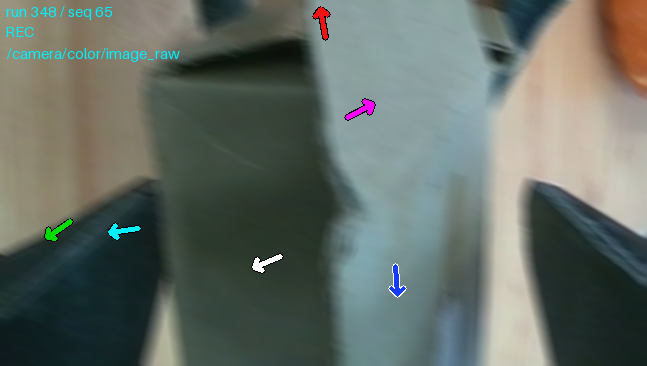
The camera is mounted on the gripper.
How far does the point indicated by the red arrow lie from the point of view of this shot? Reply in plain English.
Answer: Roughly 8.3 centimeters.
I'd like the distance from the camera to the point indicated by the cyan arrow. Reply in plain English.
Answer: About 11.3 centimeters from the camera.
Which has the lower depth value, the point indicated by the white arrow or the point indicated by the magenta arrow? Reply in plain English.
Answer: Going with the point indicated by the magenta arrow.
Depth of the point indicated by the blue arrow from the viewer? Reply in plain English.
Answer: Maybe 9.3 centimeters.
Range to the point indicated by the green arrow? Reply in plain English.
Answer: Depth: 11.1 centimeters.
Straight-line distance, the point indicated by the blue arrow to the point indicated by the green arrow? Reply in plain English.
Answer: 5.4 centimeters or so.
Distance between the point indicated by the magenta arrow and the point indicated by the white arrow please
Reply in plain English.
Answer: Approximately 5.3 centimeters.
